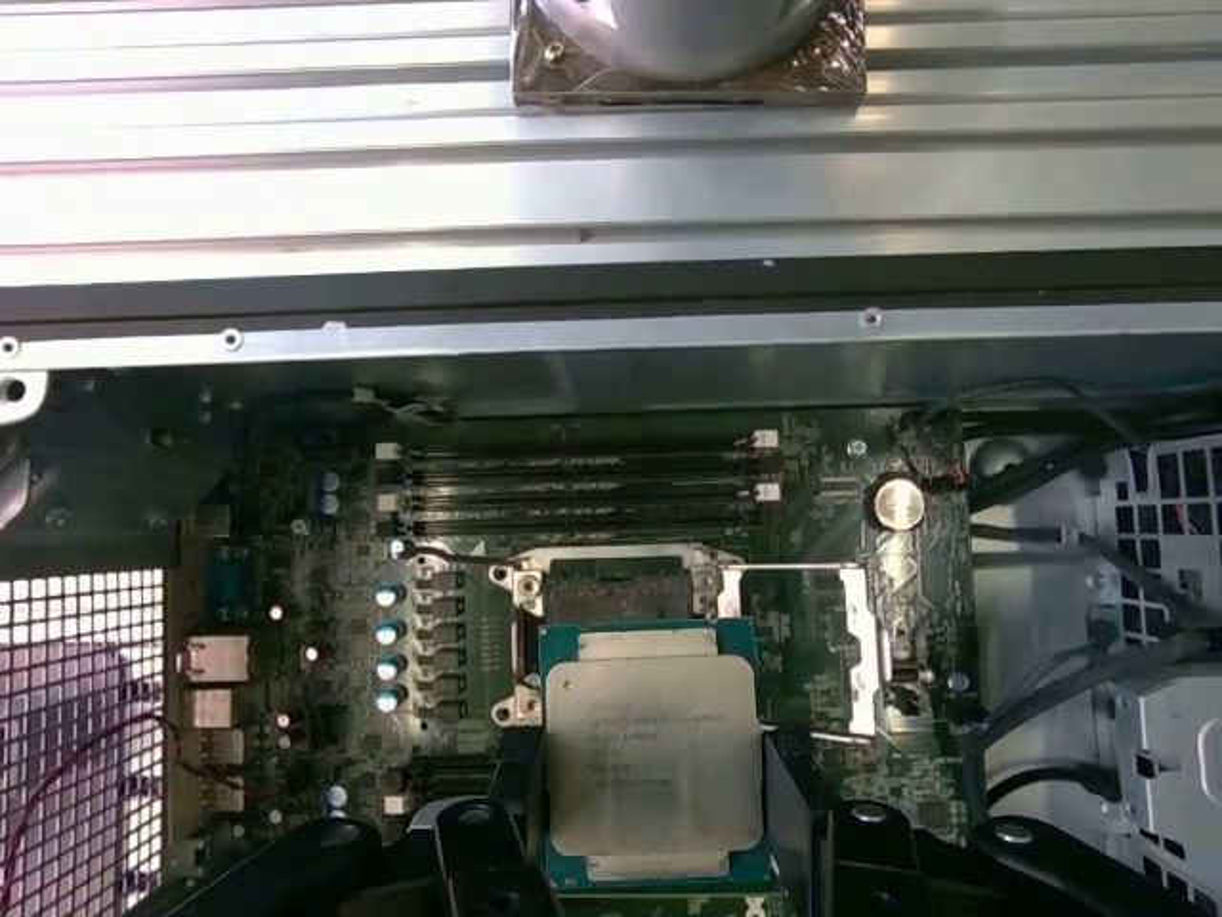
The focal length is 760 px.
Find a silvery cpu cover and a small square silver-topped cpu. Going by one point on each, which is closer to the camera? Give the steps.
Silvery cpu cover: pixel (583, 52), depth ≈ 33.1 cm
Small square silver-topped cpu: pixel (652, 736), depth ≈ 15.3 cm
Compare the depths: 15.3 < 33.1
Closer: small square silver-topped cpu
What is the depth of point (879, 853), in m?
0.100
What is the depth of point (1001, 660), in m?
0.314
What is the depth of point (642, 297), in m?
0.162
